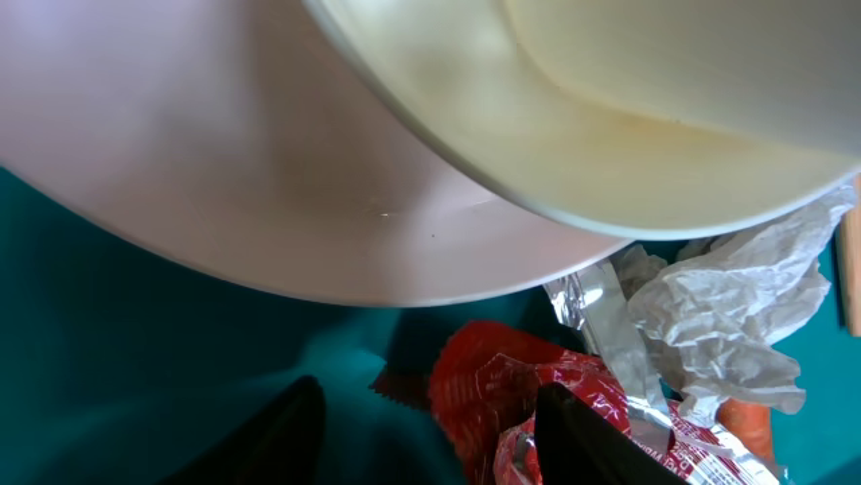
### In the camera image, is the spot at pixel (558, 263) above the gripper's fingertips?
yep

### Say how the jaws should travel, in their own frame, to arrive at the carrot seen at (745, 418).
8.9 centimeters to the right, then 2.5 centimeters down, then 1.7 centimeters forward

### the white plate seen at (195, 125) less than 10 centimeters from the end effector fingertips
yep

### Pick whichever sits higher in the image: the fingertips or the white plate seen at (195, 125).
the white plate seen at (195, 125)

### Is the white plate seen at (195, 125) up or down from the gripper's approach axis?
up

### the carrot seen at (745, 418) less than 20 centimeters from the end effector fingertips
yep

